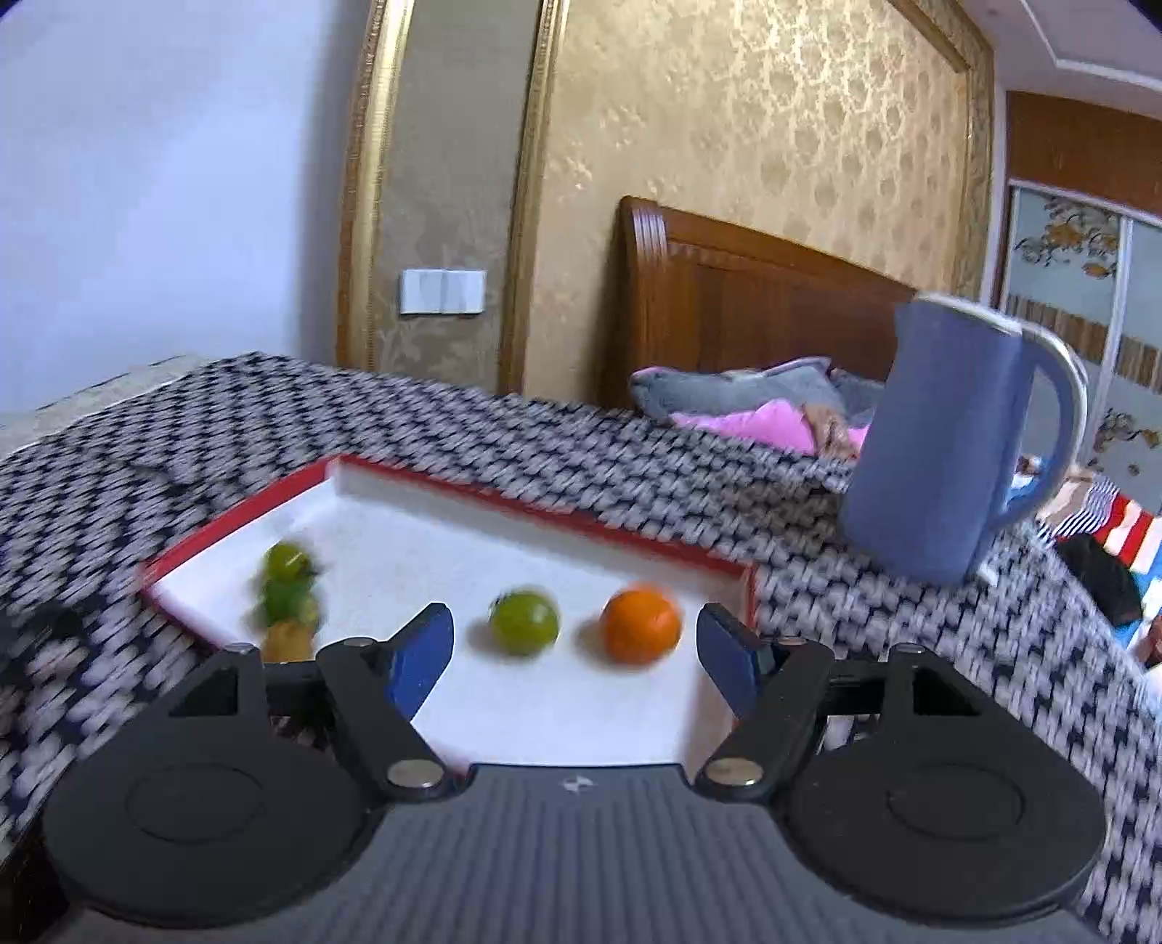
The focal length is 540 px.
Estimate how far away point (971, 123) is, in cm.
165.1
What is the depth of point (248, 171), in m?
0.79
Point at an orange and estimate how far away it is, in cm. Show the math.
Pixel: (639, 621)
Edge pixels: (602, 637), (678, 612)
Span in pixels = √((678 - 602)² + (637 - 612)²) = 80 px
Actual span ≈ 4.2 cm
Depth = focal length · actual span / span in pixels = 540 · 4.2 / 80 = 28.4 cm
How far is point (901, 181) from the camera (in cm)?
160.5
